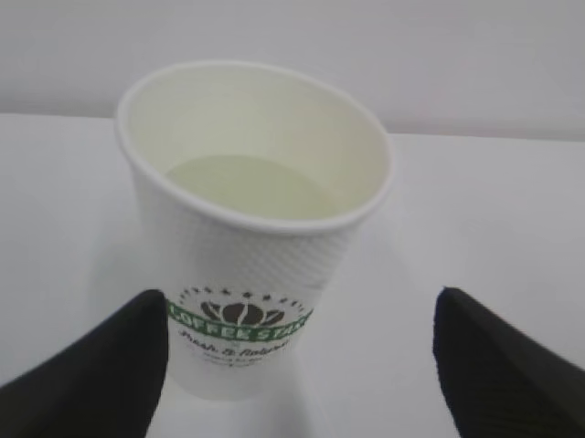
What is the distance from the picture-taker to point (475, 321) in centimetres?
9.7

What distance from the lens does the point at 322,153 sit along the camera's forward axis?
17.6 cm

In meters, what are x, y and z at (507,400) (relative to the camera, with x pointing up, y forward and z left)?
(-0.035, 0.080, -0.038)

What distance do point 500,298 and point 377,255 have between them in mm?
75

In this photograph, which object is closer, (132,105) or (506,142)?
(132,105)

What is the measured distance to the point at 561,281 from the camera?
29.0 centimetres

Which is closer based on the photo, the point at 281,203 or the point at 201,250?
the point at 201,250

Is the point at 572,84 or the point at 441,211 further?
the point at 572,84

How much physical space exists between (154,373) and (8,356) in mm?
121

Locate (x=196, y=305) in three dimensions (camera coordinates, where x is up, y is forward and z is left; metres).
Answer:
(-0.032, 0.141, 0.030)

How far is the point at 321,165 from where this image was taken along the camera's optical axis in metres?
0.177

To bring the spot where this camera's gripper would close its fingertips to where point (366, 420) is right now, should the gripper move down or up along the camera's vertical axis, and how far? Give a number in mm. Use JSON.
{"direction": "down", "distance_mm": 62}

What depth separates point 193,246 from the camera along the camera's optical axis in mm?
121

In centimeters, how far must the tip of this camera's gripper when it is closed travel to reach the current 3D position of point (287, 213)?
6.0

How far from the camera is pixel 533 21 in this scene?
0.379 metres

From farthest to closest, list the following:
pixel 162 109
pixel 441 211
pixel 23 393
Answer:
pixel 441 211 > pixel 162 109 > pixel 23 393

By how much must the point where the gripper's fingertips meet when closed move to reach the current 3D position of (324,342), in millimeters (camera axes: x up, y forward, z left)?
(-36, 101, -13)

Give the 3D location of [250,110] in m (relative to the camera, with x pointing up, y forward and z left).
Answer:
(0.038, 0.181, 0.017)

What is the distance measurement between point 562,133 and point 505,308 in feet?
1.008

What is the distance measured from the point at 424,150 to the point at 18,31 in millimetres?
318

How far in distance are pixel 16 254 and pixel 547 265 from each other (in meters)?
0.316

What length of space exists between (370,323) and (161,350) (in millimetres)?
148

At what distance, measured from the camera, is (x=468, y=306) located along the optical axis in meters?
0.105

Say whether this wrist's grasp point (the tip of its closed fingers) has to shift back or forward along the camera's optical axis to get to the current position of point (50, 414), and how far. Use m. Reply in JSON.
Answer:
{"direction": "back", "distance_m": 0.054}

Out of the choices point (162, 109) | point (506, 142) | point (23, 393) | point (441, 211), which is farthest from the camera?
point (506, 142)

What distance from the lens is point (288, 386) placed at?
0.659 ft

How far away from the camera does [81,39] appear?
0.314m
